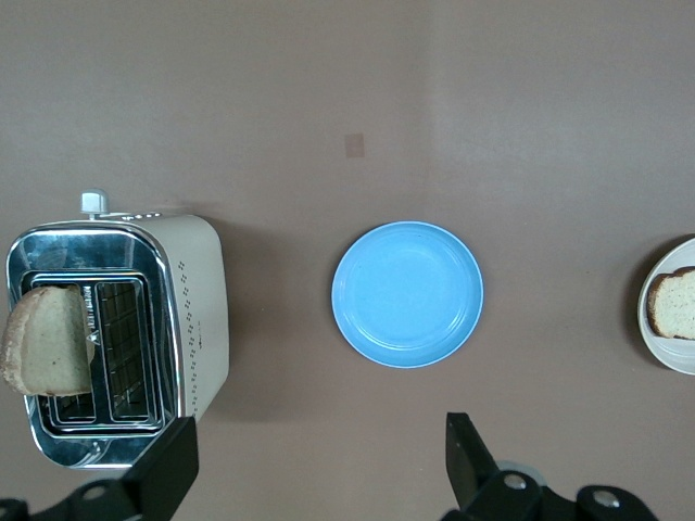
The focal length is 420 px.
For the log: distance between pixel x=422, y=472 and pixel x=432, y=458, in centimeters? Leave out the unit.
2.7
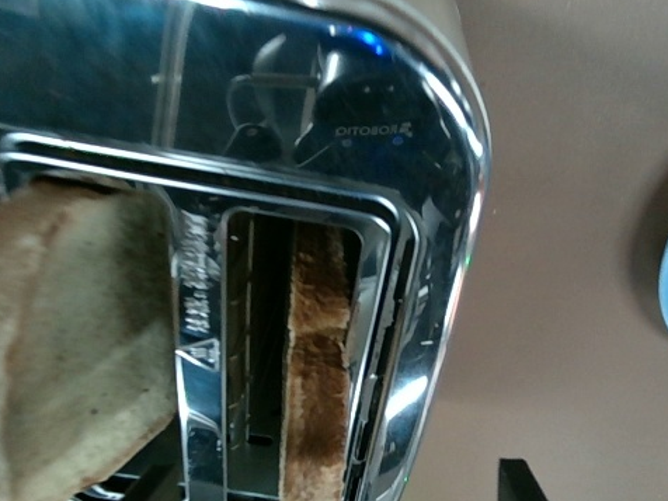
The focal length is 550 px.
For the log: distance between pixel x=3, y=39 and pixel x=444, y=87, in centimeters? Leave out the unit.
9.7
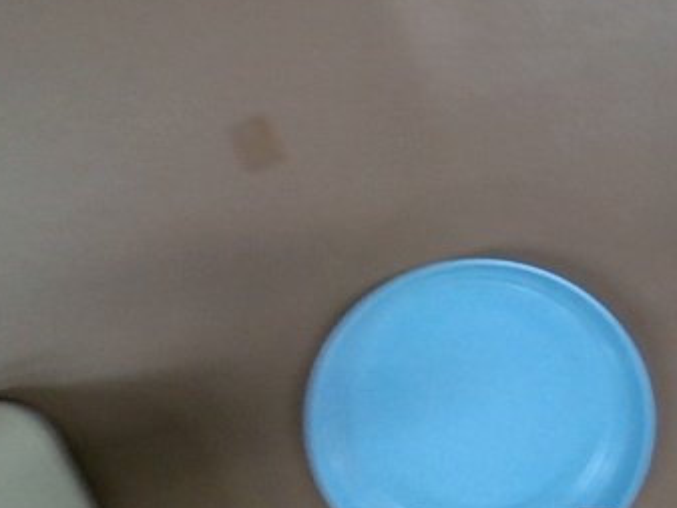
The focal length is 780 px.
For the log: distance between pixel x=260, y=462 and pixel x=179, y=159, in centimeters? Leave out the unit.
19.1
